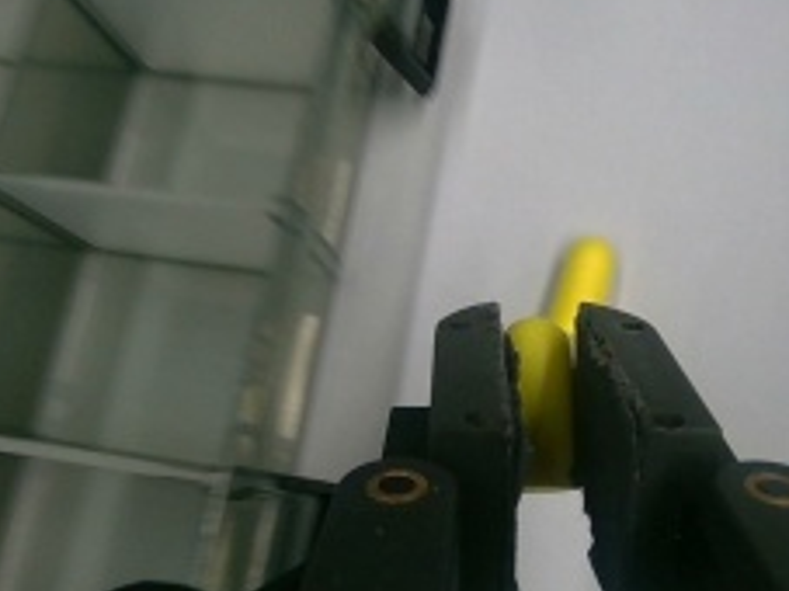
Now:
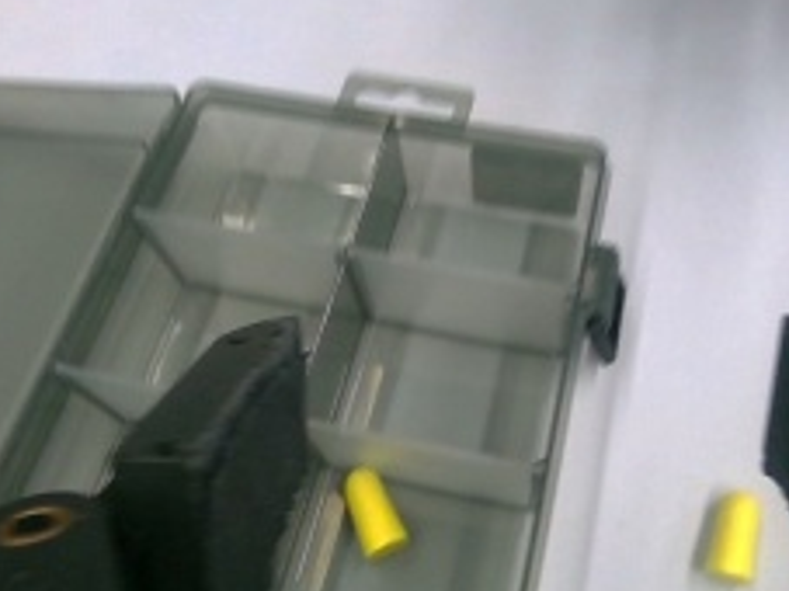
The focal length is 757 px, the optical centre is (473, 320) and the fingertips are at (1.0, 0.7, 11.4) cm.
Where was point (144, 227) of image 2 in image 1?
out of view
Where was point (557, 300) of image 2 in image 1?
out of view
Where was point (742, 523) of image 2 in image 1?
[587, 277]
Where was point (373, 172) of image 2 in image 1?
out of view
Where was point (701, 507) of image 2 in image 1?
[548, 264]
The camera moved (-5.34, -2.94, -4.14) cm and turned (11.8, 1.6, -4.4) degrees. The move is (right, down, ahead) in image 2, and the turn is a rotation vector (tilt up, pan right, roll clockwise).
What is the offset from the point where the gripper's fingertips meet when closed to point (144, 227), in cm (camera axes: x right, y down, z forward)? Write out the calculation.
Same point in image 1: out of view, so can't triangulate
Estimated depth ≈ 21.6 cm
Right of the camera = (x - centre x) · depth / focal length = (144 - 473) · 21.6 / 757 = -9.4 cm
Down from the camera = (y - centre y) · depth / focal length = (227 - 320) · 21.6 / 757 = -2.7 cm
Offset = (right, down, depth) - fingertips = (-9.4, -2.7, 21.6) - (1.0, 0.7, 11.4) = (-10.4, -3.4, 10.2) cm
Between the fingers? no
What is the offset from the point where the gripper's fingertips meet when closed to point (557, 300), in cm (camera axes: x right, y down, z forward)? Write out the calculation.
Same point in image 1: out of view, so can't triangulate
Estimated depth ≈ 20.2 cm
Right of the camera = (x - centre x) · depth / focal length = (557 - 473) · 20.2 / 757 = 2.2 cm
Down from the camera = (y - centre y) · depth / focal length = (300 - 320) · 20.2 / 757 = -0.5 cm
Offset = (right, down, depth) - fingertips = (2.2, -0.5, 20.2) - (1.0, 0.7, 11.4) = (1.2, -1.2, 8.8) cm
Between the fingers? no
